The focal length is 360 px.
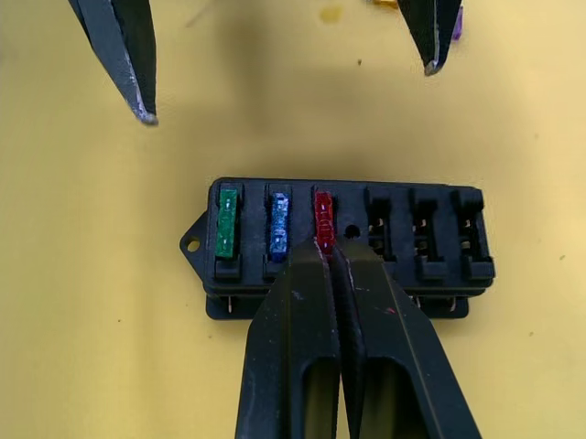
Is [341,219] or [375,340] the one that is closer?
[375,340]

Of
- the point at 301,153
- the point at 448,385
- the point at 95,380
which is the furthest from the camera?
the point at 301,153

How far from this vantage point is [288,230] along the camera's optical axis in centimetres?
11.1

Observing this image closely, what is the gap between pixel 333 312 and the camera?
0.066 meters

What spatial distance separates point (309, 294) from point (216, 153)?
0.089m

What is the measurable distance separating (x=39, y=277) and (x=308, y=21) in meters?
0.152

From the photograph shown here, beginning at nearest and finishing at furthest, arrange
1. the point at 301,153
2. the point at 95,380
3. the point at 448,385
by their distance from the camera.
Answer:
the point at 448,385
the point at 95,380
the point at 301,153

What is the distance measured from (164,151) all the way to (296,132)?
52mm

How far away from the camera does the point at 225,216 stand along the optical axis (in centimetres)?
10.8

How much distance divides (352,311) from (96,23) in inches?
3.39

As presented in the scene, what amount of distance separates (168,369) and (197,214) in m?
0.053

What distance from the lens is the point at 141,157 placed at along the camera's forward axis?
0.448ft

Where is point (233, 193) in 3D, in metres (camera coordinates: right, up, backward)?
(-0.019, 0.008, -0.110)

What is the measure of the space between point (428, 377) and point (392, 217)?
6.4cm

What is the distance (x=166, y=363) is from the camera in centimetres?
11.6

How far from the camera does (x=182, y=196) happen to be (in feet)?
0.439

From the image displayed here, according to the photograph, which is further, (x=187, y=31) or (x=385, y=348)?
(x=187, y=31)

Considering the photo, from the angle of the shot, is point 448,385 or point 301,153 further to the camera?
point 301,153

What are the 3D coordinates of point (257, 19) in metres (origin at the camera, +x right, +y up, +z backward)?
(-0.017, 0.092, -0.165)

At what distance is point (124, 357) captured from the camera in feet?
0.378

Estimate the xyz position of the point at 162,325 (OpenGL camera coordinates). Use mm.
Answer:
(-44, -35, -119)

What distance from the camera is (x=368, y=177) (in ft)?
0.480

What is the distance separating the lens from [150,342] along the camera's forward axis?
0.117m
